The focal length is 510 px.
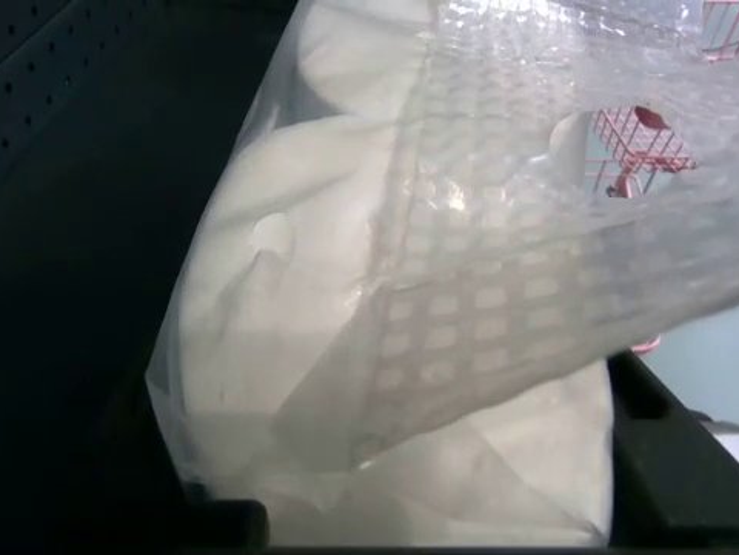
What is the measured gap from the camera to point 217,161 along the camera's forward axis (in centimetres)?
32.0

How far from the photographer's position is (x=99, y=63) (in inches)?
14.79

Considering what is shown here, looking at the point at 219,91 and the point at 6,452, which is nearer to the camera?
the point at 6,452

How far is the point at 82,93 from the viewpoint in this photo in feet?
1.19

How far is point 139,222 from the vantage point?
0.30 metres

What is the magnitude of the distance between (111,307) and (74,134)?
144mm

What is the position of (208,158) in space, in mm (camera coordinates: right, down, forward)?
(-103, -76, 322)

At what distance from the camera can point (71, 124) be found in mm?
342

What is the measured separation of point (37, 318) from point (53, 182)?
0.327 ft

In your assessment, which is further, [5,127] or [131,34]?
[131,34]

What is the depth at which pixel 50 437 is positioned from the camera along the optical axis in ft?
0.74

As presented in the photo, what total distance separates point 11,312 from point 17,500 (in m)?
0.10

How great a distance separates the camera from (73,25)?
0.35 m

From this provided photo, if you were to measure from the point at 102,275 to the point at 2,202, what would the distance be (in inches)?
3.53

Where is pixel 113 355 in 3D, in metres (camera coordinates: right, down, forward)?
(-0.132, 0.040, 0.254)

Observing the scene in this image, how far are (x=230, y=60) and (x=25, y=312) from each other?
0.760ft

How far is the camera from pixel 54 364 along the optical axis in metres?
0.25

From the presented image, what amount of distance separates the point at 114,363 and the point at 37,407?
0.04 meters

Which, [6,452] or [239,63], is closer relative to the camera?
[6,452]

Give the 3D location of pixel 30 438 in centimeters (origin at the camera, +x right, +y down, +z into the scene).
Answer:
(-15.7, 7.5, 22.6)

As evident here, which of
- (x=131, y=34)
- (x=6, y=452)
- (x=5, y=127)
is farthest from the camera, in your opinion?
(x=131, y=34)

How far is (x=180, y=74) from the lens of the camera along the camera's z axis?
37.6 centimetres

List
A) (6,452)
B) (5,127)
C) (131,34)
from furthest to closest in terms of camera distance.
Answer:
1. (131,34)
2. (5,127)
3. (6,452)
